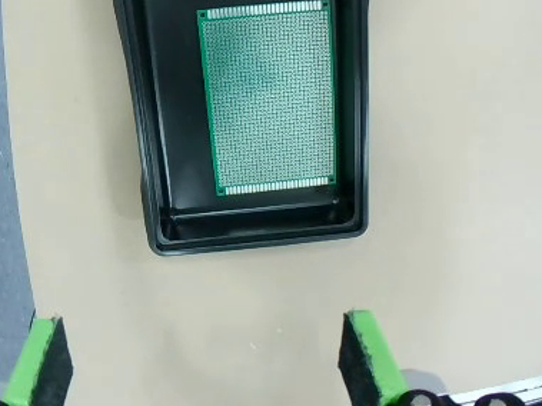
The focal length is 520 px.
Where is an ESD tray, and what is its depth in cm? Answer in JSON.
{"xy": [160, 102], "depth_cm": 31.3}
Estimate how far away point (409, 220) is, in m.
0.349
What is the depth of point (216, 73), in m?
0.308
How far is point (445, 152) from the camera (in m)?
0.331
